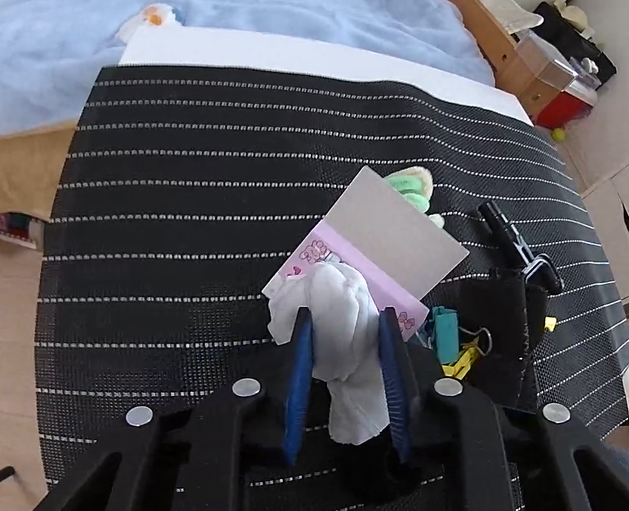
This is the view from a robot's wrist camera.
Input: Which one is more in the foreground, the spot at [495, 78] or the spot at [572, 147]?
Output: spot at [495, 78]
Input: What is the depth value of the spot at [563, 38], in centimetres? Digits only.
Output: 97.7
Input: Do you think the spot at [282, 446] or the spot at [225, 368] is closer to the camera?
Output: spot at [282, 446]
Input: Let me know the depth of the spot at [126, 6]. In centimetres, please. Digits only.
Output: 30.1
Input: In this picture, how far from the camera is the spot at [483, 359], in centimetres? Digits only.
Output: 14.2
